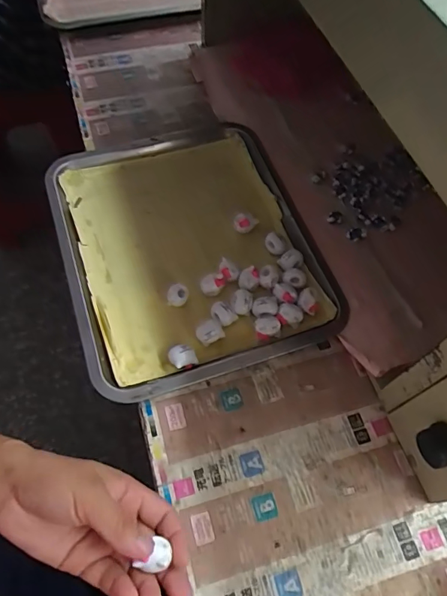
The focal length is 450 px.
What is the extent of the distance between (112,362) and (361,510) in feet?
0.84

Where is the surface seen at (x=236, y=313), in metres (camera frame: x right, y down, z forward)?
(0.014, 0.016, 0.454)

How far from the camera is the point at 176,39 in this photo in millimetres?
740

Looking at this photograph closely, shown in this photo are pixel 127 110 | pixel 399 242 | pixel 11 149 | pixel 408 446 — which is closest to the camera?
pixel 408 446

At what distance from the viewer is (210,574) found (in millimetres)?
355

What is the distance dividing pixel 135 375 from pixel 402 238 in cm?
32.4

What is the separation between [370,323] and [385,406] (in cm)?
8.4

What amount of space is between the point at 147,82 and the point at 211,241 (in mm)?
311

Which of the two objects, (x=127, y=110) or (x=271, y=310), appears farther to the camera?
(x=127, y=110)

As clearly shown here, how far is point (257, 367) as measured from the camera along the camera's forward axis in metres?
0.43

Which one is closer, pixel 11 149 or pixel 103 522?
pixel 103 522

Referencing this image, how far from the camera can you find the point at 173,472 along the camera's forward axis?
0.39m

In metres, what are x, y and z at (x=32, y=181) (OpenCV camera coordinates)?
(-0.560, -0.339, 1.305)

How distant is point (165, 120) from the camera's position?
24.59 inches

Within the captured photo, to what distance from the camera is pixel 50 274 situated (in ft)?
4.35

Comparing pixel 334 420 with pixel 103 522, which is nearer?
pixel 103 522

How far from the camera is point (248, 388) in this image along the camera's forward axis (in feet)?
1.41

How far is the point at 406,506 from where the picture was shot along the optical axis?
384 millimetres

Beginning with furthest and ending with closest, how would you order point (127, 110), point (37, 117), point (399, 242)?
point (37, 117), point (127, 110), point (399, 242)

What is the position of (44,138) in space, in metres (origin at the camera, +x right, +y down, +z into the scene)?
(-0.461, -0.409, 1.148)

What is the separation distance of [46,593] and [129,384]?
0.26 m

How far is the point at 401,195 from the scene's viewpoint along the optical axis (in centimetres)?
53.8

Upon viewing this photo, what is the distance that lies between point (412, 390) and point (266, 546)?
176 millimetres
